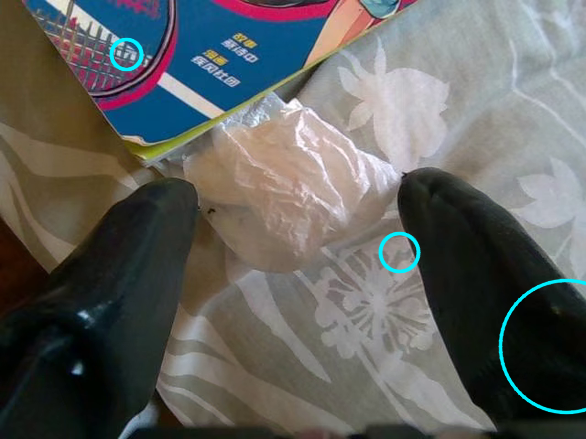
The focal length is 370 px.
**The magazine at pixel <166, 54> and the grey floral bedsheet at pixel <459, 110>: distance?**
11.2 cm

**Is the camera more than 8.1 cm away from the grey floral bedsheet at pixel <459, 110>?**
yes

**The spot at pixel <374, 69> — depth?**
13.9 cm

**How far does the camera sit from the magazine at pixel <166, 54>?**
10.1 cm

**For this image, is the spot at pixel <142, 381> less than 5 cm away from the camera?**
no

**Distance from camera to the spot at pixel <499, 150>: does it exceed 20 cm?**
no

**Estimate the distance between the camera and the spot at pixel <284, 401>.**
13.8 cm

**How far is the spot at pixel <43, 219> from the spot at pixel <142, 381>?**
7.7 cm

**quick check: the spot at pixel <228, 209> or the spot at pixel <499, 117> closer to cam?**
the spot at pixel <228, 209>

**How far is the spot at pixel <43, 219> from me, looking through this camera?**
11.8 cm

